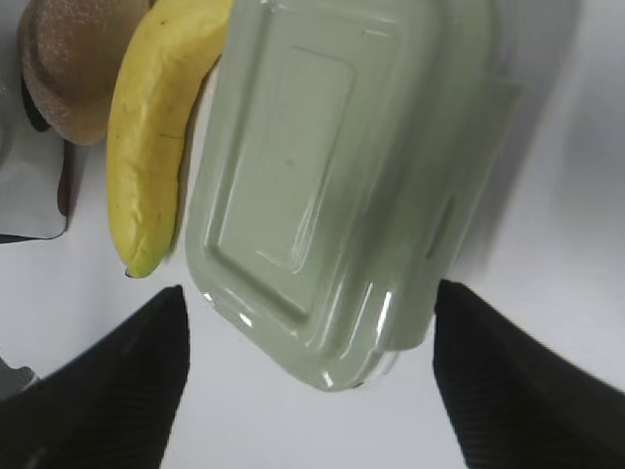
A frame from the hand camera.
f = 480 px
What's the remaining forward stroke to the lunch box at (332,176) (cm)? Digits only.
4.0
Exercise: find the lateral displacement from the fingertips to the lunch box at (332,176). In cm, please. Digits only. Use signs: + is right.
0.8
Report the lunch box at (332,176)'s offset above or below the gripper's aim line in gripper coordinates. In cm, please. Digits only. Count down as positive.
-2.3
